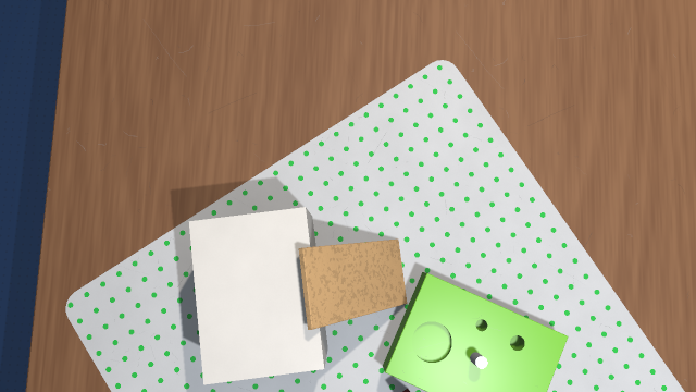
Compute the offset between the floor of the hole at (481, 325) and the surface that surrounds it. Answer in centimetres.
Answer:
1.1
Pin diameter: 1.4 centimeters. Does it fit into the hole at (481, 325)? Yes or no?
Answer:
No.
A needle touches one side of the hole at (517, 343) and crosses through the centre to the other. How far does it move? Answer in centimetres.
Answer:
1.2
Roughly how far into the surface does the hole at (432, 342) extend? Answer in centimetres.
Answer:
0.5
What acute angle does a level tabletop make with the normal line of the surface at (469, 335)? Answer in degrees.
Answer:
90
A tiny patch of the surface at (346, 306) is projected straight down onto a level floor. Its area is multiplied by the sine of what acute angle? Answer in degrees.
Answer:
39
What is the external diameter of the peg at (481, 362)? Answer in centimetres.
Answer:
0.9
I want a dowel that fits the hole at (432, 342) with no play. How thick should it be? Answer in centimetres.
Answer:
3.2
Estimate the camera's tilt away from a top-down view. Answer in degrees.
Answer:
7
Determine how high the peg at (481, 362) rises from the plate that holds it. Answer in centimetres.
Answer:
1.8
